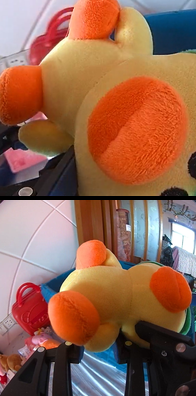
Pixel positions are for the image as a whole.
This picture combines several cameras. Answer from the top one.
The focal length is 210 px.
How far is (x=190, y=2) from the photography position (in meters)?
0.660

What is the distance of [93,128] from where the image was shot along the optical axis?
0.098 metres

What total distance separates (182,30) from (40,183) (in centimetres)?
52.6

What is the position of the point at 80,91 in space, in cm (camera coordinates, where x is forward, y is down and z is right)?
(11.6, -0.3, -1.0)

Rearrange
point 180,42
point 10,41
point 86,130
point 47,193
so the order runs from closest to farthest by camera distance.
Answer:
point 47,193
point 86,130
point 180,42
point 10,41

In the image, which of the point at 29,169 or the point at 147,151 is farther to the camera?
the point at 29,169

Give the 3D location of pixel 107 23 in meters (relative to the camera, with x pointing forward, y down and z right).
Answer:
(0.120, -0.044, 0.004)

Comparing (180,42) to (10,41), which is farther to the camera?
(10,41)

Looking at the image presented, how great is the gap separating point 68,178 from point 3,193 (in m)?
0.032

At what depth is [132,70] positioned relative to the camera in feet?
0.334

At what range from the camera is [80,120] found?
0.347 ft

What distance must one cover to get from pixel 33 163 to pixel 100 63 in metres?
0.509

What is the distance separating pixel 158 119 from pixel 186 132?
14 millimetres

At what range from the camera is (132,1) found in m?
0.666

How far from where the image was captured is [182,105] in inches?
3.43

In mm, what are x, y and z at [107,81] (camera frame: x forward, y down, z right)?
(105, -8, 5)

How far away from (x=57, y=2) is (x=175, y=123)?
662 mm

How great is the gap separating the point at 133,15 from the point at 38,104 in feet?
0.257

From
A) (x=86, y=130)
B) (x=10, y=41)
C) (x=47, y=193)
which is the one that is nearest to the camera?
(x=47, y=193)

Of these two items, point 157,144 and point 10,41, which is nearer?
point 157,144

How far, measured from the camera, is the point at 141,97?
3.58 inches

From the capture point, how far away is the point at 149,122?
0.087 meters

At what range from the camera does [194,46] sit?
524 millimetres
